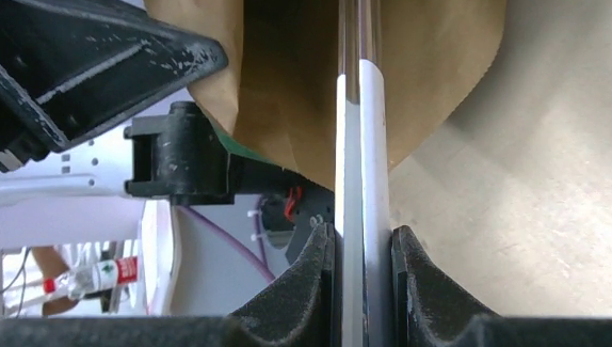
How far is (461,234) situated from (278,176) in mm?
209

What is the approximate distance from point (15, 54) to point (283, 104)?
117 mm

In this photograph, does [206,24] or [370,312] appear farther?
[206,24]

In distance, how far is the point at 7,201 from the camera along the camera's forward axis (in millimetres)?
478

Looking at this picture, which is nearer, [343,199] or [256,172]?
[343,199]

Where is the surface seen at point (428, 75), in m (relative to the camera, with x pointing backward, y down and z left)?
(-0.240, -0.052, -0.065)

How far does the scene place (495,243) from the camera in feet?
0.892

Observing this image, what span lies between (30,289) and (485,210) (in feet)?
3.849

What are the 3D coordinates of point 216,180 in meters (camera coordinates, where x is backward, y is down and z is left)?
(-0.401, 0.006, 0.073)

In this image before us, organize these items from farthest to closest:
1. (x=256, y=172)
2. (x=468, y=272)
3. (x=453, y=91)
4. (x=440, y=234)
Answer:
(x=256, y=172), (x=440, y=234), (x=468, y=272), (x=453, y=91)

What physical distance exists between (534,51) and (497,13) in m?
0.048

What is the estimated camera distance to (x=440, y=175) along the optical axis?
1.026 ft

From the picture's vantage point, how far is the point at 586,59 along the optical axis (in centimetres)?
22.2

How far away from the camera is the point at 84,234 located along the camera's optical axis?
42.78 inches

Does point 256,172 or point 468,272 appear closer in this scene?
point 468,272

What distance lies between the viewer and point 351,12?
0.548ft

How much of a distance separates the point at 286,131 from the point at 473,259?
147 millimetres

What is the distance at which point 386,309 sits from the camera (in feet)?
0.372

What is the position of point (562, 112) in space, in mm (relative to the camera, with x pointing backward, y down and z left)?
(-234, -33, -139)

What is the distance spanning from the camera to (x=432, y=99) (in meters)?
0.240

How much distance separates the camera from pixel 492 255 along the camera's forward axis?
0.274 m

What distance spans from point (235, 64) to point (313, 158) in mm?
61

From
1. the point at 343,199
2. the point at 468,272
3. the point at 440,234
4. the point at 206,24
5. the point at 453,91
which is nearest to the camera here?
the point at 343,199
